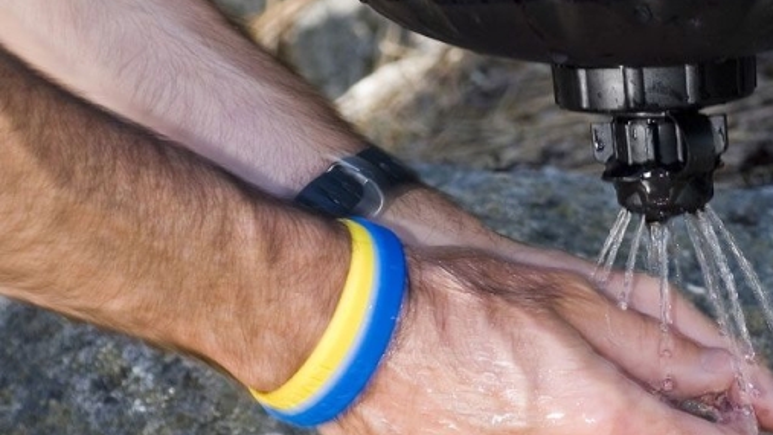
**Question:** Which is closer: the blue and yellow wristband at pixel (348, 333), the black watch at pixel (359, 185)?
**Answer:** That would be the blue and yellow wristband.

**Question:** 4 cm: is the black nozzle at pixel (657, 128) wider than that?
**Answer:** yep

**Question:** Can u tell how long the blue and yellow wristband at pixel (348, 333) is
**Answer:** 6.4 cm or so.

